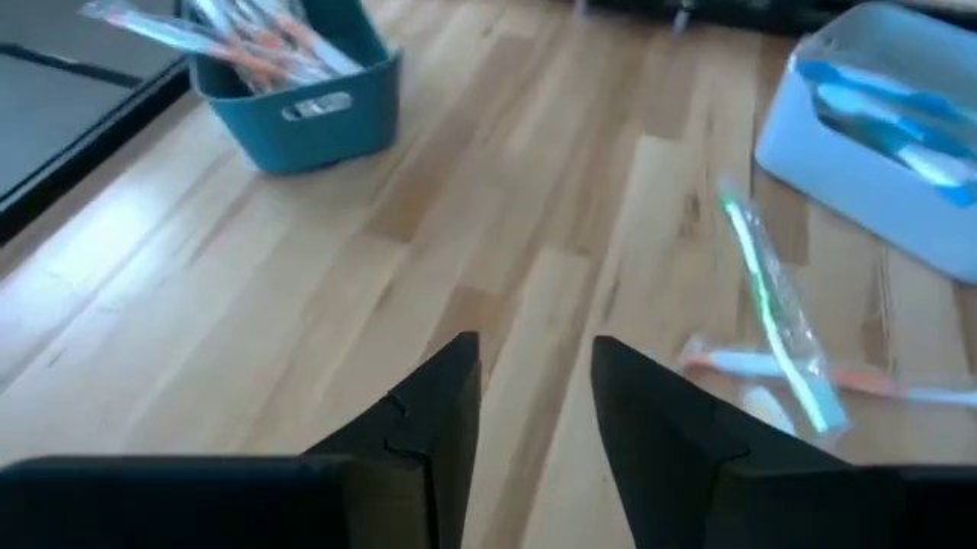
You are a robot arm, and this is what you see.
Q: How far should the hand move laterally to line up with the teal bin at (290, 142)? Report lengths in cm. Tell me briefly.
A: Best guess: 15.9 cm left.
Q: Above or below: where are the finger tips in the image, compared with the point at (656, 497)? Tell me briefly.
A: In the image, the finger tips are above the point at (656, 497).
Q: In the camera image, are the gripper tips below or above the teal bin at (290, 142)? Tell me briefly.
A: In the camera image, the gripper tips are below the teal bin at (290, 142).
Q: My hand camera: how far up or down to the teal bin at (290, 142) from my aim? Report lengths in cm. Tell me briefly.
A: Should be 2.6 cm up.
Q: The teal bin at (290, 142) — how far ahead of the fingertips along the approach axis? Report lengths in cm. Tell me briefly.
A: About 27.8 cm, forward only.
